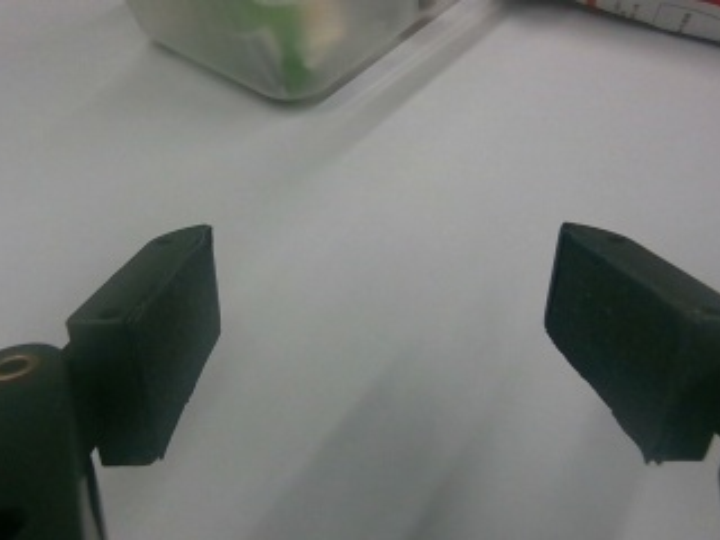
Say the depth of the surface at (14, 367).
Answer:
2.7 in.
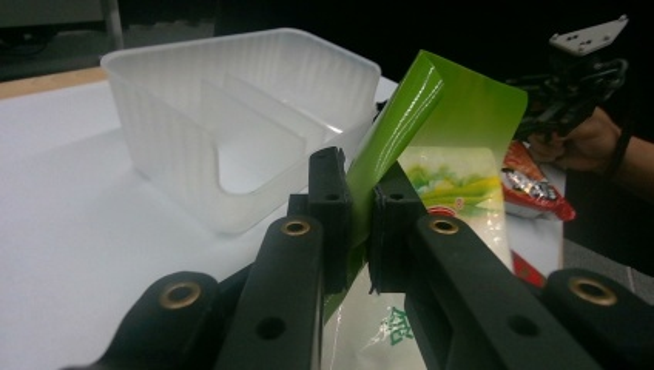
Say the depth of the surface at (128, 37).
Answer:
75.2 in.
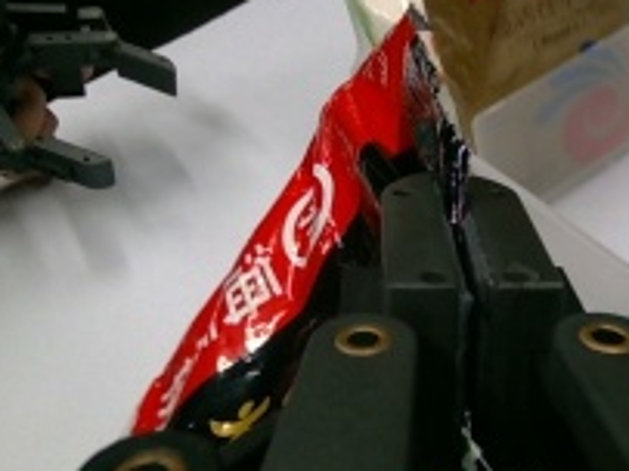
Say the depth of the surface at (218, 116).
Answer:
18.2 in.
